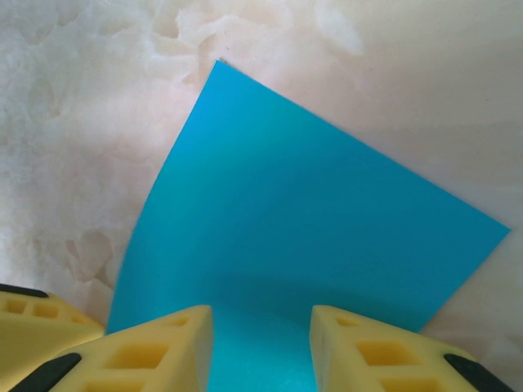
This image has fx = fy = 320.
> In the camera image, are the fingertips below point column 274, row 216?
Yes.
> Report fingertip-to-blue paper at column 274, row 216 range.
I estimate 0.031 m.
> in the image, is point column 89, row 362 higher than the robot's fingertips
No.
